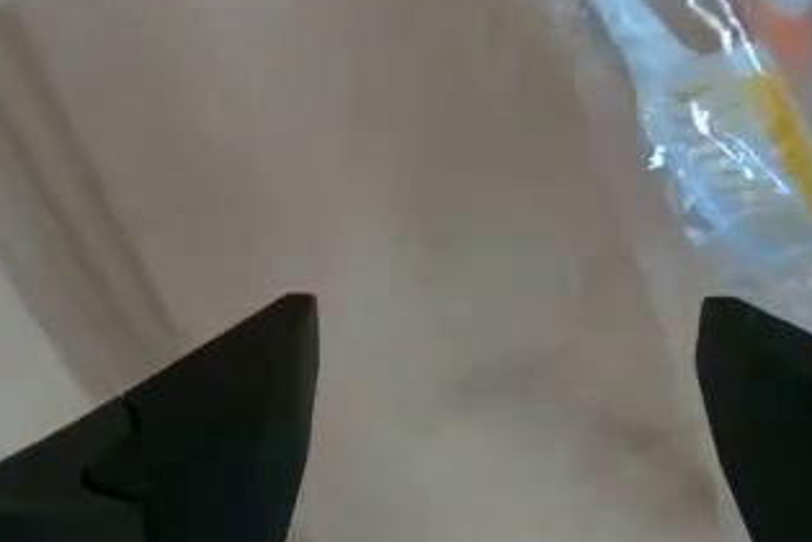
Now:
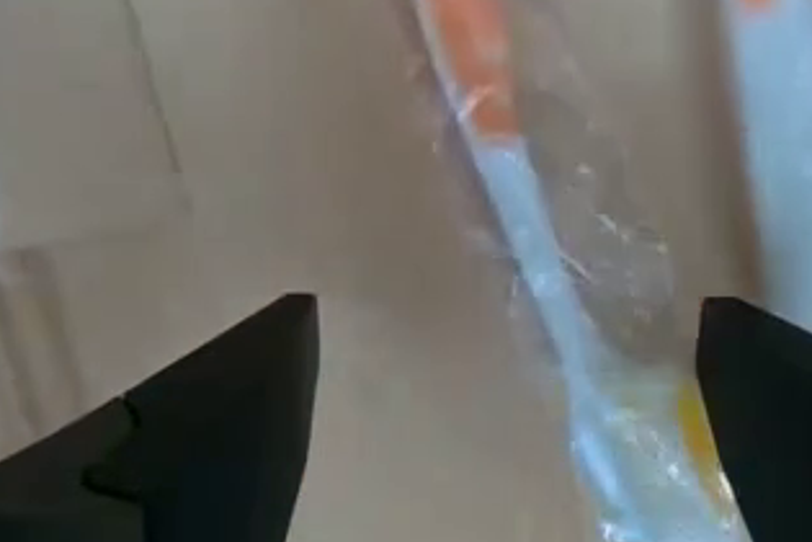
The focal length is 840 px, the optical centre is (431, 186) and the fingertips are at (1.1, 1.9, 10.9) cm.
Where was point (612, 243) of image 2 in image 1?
out of view
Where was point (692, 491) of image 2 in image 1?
[785, 191]
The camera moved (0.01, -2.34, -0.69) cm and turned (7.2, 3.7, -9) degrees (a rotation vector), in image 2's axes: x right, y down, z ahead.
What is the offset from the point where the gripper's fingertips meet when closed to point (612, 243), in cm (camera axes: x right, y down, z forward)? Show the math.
In image 1: out of view, so can't triangulate
Estimated depth ~ 11.4 cm
Right of the camera = (x - centre x) * depth / focal length = (612 - 431) * 11.4 / 840 = 2.5 cm
Down from the camera = (y - centre y) * depth / focal length = (243 - 186) * 11.4 / 840 = 0.8 cm
Offset = (right, down, depth) - fingertips = (2.5, 0.8, 11.4) - (1.1, 1.9, 10.9) = (1.4, -1.1, 0.5) cm
Between the fingers? maybe
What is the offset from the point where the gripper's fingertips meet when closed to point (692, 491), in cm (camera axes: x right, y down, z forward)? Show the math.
In image 1: (785, 191)
Lens distortion: small
Without the rotation = (785, 191) rotated by (-7.2, -3.7, 9) degrees = (714, 346)
Parallax in y = 346 - 491 = -145 px
Pixels from centre = 346 - 186 = 160 px
Depth = (focal length * move down - pixels from centre * move ahead) / parallax = (840 * (-2.34) - 160 * (-0.69)) / (-145) = (-1965.6 - (-110.4)) / (-145) = -1855.2 / (-145) = 12.8 cm
Right of the camera = (x - centre x) * depth / focal length = (692 - 431) * 12.8 / 840 = 4.0 cm
Down from the camera = (y - centre y) * depth / focal length = (491 - 186) * 12.8 / 840 = 4.6 cm
Offset = (right, down, depth) - fingertips = (4.0, 4.6, 12.8) - (1.1, 1.9, 10.9) = (2.9, 2.7, 1.9) cm
Between the fingers? no
